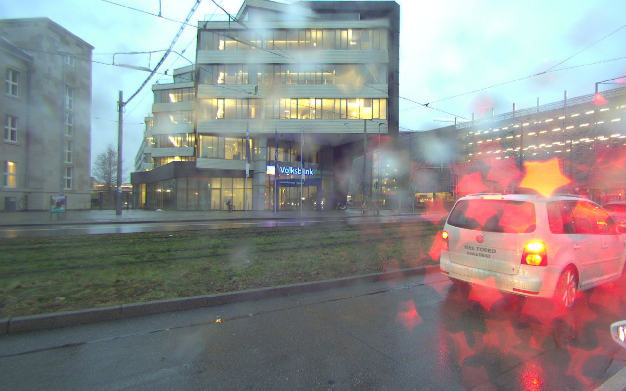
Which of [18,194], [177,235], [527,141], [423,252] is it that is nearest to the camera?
[423,252]

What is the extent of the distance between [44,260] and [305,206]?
114ft

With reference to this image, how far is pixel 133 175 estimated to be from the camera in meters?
52.7

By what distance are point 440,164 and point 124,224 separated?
3646 cm

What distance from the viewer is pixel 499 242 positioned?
4586 millimetres

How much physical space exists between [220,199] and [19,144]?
18118 millimetres

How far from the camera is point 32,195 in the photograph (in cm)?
2662

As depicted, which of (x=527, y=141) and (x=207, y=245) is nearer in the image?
(x=207, y=245)

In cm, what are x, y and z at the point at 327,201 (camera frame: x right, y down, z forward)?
(165, 50, 4336)

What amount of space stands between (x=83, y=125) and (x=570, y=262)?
37413 millimetres

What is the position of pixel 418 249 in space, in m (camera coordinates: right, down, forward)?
(2.76, 1.31, 8.59)

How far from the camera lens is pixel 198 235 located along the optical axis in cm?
1144

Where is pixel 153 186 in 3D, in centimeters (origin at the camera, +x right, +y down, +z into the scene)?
(-2398, -165, 4758)

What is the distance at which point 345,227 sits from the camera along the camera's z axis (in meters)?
15.5

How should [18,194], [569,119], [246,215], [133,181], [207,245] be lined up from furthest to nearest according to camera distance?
[569,119]
[133,181]
[18,194]
[246,215]
[207,245]

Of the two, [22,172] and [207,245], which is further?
[22,172]

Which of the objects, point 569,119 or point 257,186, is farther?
point 569,119

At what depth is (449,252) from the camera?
203 inches

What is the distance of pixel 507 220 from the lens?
4556 millimetres

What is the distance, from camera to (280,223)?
52.6ft

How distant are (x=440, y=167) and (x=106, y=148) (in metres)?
70.5

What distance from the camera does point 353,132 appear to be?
1406 inches

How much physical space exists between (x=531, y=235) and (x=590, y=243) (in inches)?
60.4
